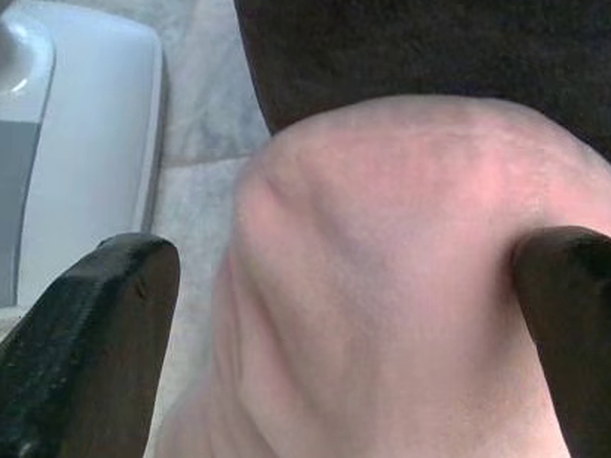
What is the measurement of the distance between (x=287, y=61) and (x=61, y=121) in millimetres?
274

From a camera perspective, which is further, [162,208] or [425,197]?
[162,208]

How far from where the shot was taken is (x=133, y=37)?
44.4 cm

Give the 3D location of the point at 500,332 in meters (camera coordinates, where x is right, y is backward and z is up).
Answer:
(0.034, -0.104, -0.018)

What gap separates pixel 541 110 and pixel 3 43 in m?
0.354

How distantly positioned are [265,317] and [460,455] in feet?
0.151

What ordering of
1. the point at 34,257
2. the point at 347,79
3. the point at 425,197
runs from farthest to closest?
the point at 34,257, the point at 347,79, the point at 425,197

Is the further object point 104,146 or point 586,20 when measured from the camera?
point 104,146

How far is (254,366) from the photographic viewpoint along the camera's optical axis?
0.129 m

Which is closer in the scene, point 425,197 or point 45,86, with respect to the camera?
point 425,197

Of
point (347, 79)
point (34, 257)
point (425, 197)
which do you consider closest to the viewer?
point (425, 197)

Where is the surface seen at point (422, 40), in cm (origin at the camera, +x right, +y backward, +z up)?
(2.7, -14.0, 4.4)

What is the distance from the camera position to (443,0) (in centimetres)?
12.8

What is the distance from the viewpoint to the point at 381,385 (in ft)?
0.354

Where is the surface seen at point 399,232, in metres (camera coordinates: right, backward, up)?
(0.016, -0.103, -0.001)

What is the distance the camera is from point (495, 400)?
0.105 metres

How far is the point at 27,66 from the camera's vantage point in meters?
0.399

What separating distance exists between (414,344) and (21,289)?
0.314 metres

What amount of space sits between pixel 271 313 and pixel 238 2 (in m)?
0.094

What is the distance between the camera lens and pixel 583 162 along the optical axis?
0.110m

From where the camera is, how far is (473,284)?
103 mm

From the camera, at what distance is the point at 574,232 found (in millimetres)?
93

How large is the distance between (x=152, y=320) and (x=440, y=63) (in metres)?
0.094
